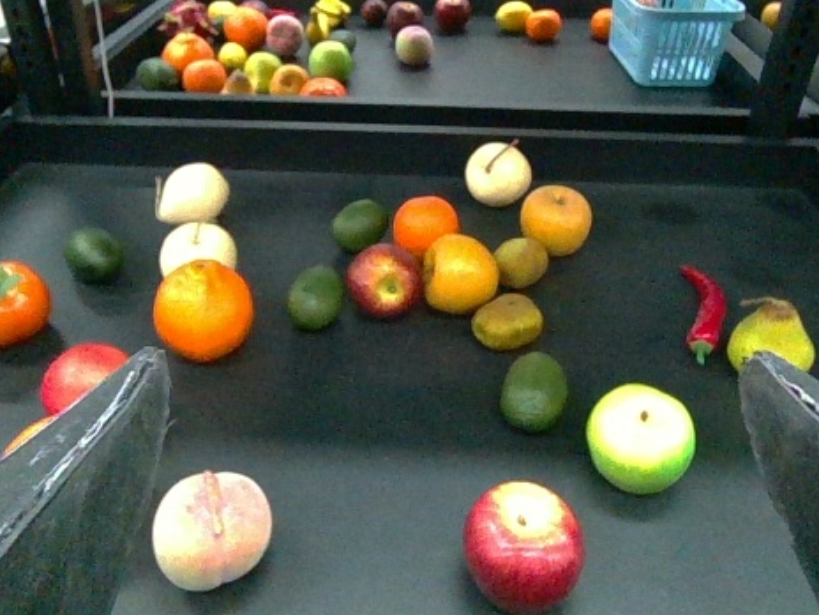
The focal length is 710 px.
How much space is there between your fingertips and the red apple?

42.8 centimetres from the fingertips.

